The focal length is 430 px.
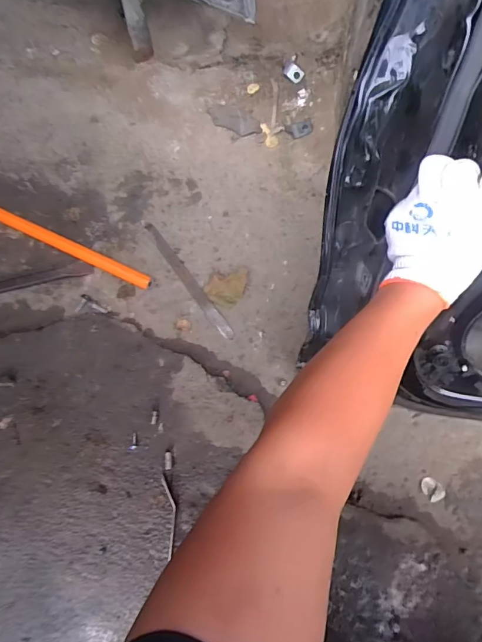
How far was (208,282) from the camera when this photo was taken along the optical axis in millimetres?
738

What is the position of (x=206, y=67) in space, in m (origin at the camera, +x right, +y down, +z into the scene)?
(-0.069, -0.504, 0.812)

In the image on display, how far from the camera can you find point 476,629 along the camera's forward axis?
60.5cm

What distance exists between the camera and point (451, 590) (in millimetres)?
620

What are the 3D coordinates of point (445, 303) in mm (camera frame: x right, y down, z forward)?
(196, -17, 414)

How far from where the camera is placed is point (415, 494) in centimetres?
66.1

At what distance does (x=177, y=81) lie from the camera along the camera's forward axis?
0.801 m

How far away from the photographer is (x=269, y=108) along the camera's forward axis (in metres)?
0.810

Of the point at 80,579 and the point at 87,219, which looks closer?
the point at 80,579

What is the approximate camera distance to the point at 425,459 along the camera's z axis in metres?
0.689

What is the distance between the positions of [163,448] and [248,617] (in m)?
0.447

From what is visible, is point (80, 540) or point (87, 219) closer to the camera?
point (80, 540)

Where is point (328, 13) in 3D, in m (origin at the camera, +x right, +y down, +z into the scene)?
(0.160, -0.565, 0.747)

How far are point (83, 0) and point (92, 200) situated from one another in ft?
1.495

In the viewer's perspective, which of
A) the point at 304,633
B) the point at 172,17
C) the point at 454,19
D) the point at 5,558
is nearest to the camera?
the point at 304,633

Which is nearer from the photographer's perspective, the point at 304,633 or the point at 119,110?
the point at 304,633

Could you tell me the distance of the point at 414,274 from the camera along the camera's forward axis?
1.339ft

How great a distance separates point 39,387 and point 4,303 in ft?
0.451

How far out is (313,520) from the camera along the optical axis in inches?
11.31

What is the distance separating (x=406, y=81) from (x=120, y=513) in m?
0.666

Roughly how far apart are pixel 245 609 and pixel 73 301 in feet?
1.842

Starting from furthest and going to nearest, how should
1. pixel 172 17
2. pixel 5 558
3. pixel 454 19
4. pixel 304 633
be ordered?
pixel 172 17
pixel 5 558
pixel 454 19
pixel 304 633

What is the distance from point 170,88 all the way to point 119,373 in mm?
550
